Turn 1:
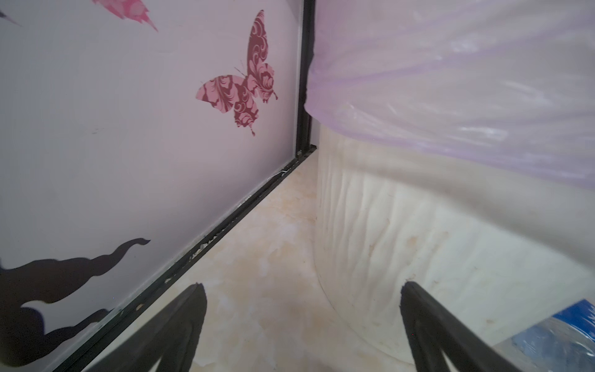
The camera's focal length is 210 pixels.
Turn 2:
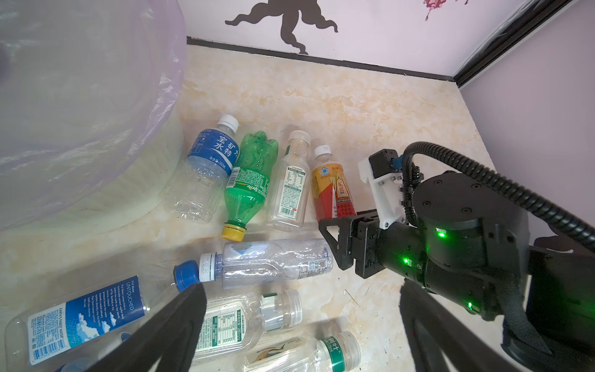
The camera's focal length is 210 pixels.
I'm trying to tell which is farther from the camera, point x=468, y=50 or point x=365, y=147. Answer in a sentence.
Ranking point x=468, y=50 and point x=365, y=147 by depth, the farther comes out as point x=468, y=50.
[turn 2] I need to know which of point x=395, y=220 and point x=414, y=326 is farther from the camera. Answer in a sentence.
Comparing how far point x=395, y=220 and point x=414, y=326 are from the camera, the farther is point x=395, y=220.
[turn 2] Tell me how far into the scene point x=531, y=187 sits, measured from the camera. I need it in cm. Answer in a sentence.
Point x=531, y=187 is at a depth of 56.0 centimeters.
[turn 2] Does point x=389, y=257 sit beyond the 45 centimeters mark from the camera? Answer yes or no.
No.
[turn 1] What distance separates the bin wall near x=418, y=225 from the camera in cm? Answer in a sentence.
The range from the camera to the bin wall near x=418, y=225 is 11.5 centimeters.
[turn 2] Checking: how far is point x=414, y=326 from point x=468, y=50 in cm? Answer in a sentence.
distance from point x=414, y=326 to point x=468, y=50 is roughly 83.0 centimeters
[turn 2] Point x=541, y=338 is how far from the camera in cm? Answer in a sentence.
Along the camera's viewing axis, point x=541, y=338 is 14.2 centimeters out.
